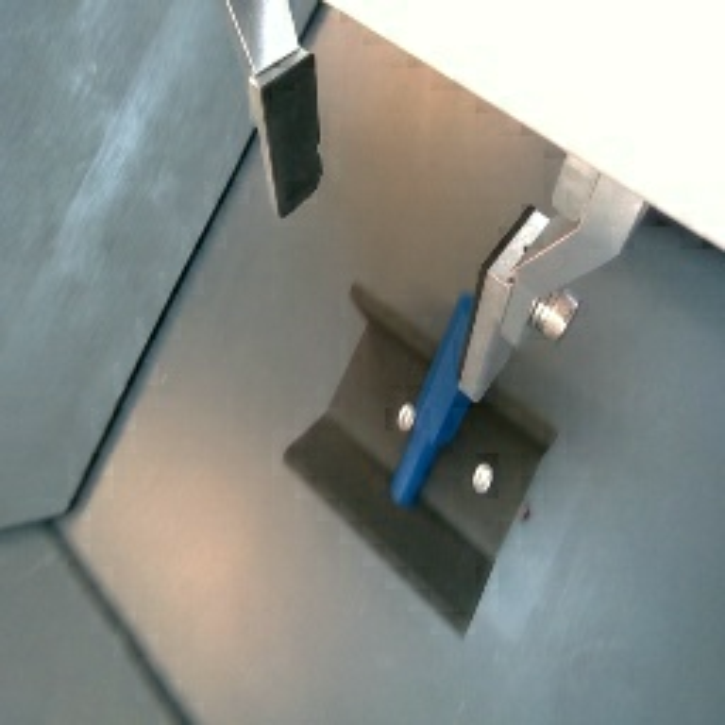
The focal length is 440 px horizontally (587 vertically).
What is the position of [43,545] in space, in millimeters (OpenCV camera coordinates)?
(-233, 103, 328)

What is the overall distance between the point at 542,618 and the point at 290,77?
230 mm

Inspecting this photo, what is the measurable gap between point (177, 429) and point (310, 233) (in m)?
0.144

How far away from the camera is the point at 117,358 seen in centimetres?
32.8

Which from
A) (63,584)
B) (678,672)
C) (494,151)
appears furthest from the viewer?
(63,584)

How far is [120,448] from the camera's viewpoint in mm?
334

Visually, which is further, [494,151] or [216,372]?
[216,372]

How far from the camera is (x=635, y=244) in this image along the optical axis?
0.827ft

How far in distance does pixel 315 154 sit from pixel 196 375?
0.202 meters

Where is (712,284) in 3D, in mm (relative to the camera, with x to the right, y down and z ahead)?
(194, -32, 238)

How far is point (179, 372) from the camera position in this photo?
12.97 inches

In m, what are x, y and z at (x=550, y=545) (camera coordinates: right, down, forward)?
(0.107, 0.075, 0.240)

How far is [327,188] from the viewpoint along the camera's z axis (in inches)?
12.56

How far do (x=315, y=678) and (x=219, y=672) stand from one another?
66mm

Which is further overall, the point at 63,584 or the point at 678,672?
the point at 63,584

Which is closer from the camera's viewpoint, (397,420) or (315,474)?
(315,474)

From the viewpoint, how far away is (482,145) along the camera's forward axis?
0.950 feet

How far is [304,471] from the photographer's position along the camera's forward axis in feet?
0.816

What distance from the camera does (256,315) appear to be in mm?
318

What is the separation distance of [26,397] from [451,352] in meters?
0.301

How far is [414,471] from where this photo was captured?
23.6 centimetres

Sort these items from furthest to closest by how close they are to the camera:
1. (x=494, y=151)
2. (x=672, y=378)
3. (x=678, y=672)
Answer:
(x=494, y=151)
(x=672, y=378)
(x=678, y=672)

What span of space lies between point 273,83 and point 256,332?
19.2 cm
